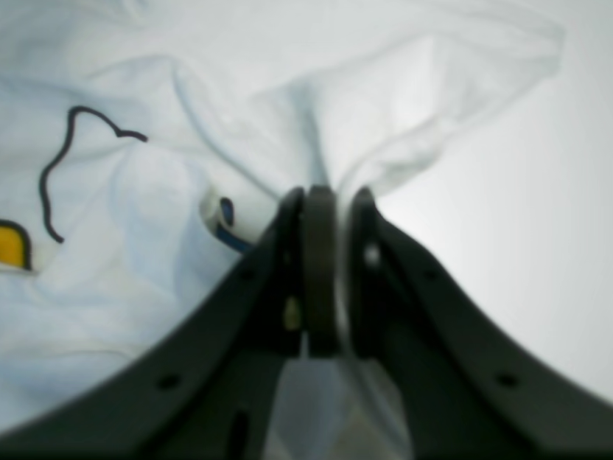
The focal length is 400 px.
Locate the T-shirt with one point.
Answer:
(340, 149)

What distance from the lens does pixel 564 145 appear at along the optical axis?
7.57 inches

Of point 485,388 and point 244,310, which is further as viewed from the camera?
point 244,310

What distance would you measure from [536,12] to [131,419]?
0.777 feet

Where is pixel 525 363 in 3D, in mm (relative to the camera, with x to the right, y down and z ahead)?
(33, 20, 58)

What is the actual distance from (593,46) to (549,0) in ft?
0.105

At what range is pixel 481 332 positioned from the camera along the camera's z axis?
65mm

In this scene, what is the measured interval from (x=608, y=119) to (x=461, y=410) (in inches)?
7.92

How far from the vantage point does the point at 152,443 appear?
4.9 cm

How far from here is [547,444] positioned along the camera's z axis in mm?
43

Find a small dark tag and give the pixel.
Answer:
(225, 226)

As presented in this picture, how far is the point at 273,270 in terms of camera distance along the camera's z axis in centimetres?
9.0

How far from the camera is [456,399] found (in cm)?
6.1

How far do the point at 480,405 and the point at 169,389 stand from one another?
43 millimetres

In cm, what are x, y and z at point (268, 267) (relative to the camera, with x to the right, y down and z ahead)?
(-0.8, 0.8, 8.8)

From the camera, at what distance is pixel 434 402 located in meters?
0.069

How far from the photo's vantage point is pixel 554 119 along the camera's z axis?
19.3cm
